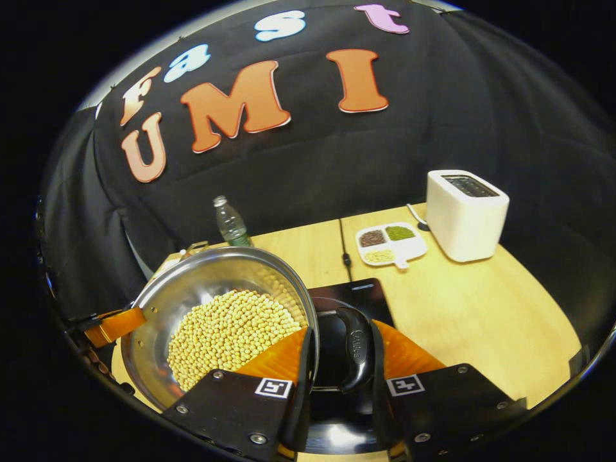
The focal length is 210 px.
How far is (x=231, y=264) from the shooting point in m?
0.256

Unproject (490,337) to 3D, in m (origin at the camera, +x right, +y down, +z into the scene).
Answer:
(0.270, 0.186, 0.175)

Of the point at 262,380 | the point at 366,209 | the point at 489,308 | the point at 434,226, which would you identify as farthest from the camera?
the point at 366,209

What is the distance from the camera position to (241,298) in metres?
0.248

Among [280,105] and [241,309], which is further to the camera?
[280,105]

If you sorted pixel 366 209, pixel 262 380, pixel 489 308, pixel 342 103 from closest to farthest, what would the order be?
pixel 262 380
pixel 489 308
pixel 342 103
pixel 366 209

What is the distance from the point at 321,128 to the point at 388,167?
0.859ft

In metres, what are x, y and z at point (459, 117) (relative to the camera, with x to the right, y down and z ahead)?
(0.510, -0.469, 0.468)

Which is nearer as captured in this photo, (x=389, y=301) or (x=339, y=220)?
(x=389, y=301)

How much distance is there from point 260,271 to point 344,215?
1.735 feet

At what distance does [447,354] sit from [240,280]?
322 millimetres

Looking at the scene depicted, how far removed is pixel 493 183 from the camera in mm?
577

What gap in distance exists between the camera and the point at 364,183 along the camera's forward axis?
65.0 centimetres

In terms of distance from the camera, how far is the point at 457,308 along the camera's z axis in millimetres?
253

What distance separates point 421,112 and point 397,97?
0.101 m

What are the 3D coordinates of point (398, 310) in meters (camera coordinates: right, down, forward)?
(0.151, 0.155, 0.303)

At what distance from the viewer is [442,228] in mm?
368

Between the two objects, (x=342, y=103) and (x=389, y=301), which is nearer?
(x=389, y=301)

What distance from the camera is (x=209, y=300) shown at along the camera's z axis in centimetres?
26.0

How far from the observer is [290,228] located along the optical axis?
27.20 inches

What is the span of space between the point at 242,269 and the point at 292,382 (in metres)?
0.200

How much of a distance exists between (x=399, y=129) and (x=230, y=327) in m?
0.712

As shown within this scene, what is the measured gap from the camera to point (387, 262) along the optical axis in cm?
40.5
